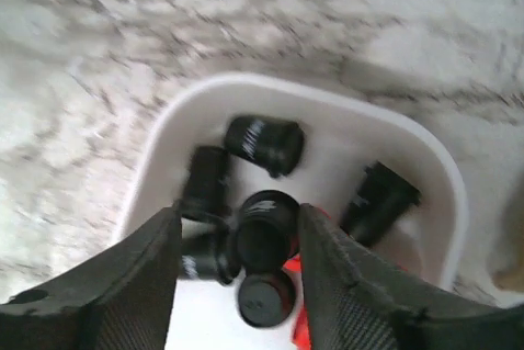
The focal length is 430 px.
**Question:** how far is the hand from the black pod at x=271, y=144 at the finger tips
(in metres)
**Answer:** roughly 0.11 metres

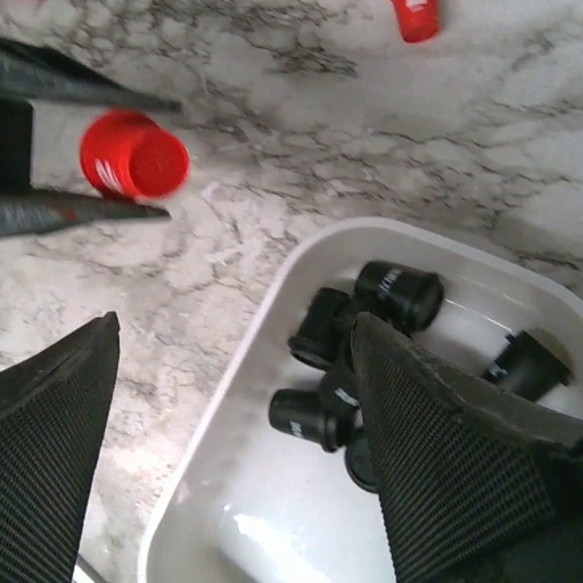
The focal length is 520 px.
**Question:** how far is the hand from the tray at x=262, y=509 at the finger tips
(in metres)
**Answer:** roughly 0.21 metres

